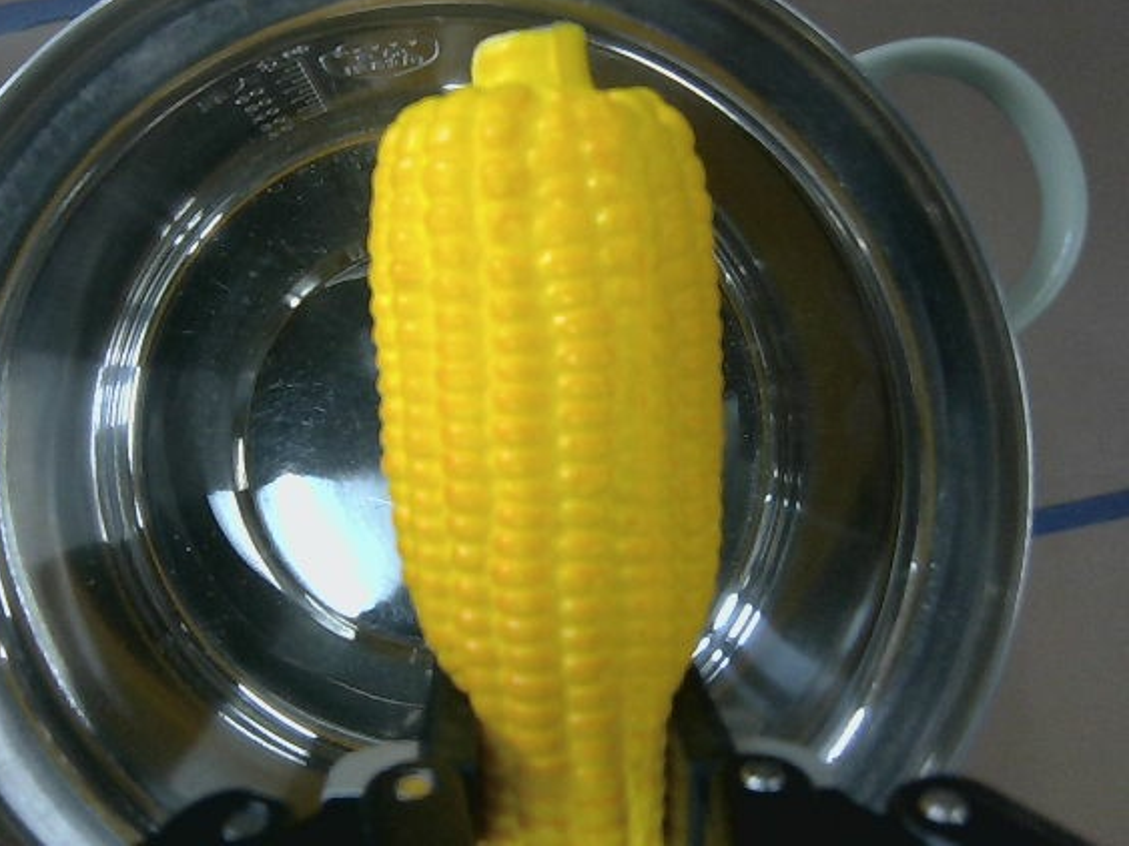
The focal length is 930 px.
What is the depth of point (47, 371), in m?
0.22
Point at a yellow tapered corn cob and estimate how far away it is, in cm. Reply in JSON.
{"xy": [548, 279], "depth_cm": 11.8}
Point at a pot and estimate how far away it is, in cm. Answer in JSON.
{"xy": [137, 600], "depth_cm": 24.9}
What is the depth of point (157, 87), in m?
0.20
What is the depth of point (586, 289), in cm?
11.8
